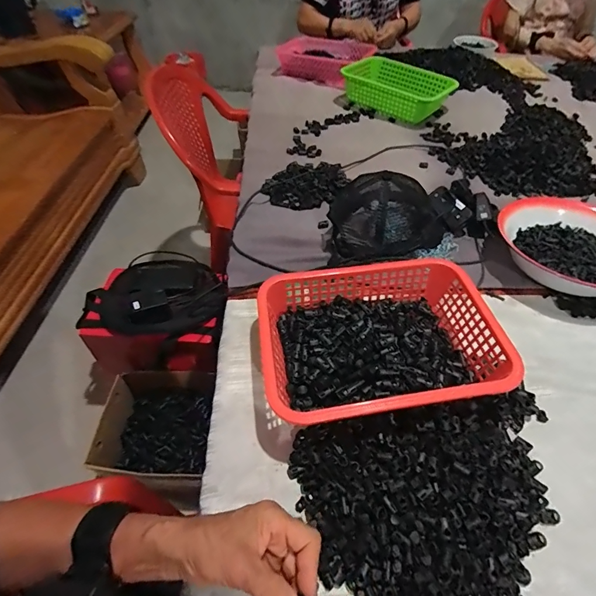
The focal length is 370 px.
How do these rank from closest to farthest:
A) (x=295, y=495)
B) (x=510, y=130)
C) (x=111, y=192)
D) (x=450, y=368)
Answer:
(x=295, y=495) → (x=450, y=368) → (x=510, y=130) → (x=111, y=192)

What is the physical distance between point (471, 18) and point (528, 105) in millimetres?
1430

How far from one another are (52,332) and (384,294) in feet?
3.499

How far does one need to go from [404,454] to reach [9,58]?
155.8 centimetres

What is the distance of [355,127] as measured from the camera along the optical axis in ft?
3.298

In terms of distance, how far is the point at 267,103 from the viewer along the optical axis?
101.0 centimetres

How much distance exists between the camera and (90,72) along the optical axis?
1.221 metres

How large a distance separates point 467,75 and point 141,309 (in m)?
1.252

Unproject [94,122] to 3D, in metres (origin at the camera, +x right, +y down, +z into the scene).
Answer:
(-0.670, -0.576, 1.214)

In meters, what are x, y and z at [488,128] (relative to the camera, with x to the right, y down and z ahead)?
(0.518, -0.461, 1.001)

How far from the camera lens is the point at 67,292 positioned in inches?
45.82

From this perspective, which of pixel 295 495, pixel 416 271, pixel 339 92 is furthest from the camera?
pixel 339 92

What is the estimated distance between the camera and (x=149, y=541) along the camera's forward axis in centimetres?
29.1

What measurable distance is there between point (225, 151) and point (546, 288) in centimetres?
139.2

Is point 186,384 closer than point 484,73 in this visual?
Yes

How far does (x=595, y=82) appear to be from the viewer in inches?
49.20

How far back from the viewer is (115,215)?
1548mm

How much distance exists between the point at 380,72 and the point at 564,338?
950mm

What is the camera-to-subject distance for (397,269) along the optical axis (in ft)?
1.794

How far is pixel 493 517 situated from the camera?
37.9 cm

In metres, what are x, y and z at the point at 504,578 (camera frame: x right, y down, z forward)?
(0.201, 0.273, 0.359)

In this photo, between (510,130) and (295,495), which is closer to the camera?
(295,495)

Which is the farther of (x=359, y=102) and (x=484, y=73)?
(x=484, y=73)
